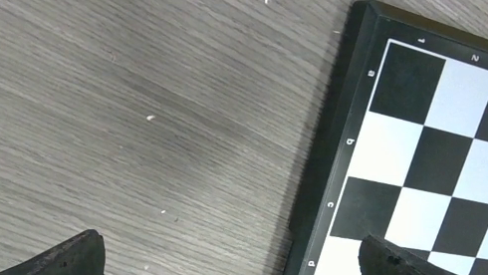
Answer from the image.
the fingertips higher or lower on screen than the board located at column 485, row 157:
lower
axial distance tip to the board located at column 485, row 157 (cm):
7
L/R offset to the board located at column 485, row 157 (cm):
right: 13
